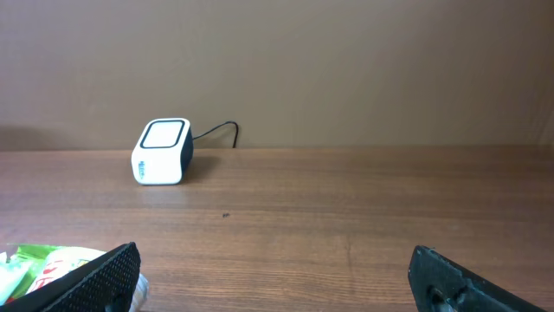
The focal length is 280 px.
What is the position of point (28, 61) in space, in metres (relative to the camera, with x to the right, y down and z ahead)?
(-0.528, -0.201, 0.597)

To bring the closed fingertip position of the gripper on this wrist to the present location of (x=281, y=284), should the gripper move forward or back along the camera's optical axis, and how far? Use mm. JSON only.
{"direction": "forward", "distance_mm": 209}

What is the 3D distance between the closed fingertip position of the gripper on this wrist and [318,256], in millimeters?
265

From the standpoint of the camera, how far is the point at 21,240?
388mm

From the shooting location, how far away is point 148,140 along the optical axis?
0.52 m

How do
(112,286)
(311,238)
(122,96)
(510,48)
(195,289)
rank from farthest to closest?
(122,96)
(510,48)
(311,238)
(195,289)
(112,286)

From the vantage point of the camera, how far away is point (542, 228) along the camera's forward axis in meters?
0.37

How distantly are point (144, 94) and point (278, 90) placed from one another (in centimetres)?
29.3

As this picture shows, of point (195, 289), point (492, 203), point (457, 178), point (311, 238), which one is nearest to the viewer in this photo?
point (195, 289)

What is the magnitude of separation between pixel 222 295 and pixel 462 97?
0.57 meters

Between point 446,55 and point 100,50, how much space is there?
0.69 meters

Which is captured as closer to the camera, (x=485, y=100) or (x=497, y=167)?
(x=497, y=167)

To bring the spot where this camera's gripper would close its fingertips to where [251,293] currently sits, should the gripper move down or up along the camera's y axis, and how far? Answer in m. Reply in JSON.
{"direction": "down", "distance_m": 0.111}

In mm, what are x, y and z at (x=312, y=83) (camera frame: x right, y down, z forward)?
(77, -145, 573)

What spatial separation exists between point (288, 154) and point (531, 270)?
408mm

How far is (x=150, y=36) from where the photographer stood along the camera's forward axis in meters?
0.56

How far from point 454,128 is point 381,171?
217mm

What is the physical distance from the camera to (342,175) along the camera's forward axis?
0.51 metres

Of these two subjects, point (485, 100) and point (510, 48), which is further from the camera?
point (485, 100)

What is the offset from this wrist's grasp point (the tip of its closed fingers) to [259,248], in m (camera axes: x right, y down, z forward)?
(-0.019, 0.083, 0.261)

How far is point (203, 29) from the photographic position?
543 mm

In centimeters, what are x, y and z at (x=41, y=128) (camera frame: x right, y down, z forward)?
(-56.0, -6.3, 66.7)

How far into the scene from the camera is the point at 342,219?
1.309ft

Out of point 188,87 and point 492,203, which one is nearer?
point 492,203

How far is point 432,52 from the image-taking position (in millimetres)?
529

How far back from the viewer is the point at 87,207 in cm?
45.4

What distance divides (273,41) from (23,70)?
549 mm
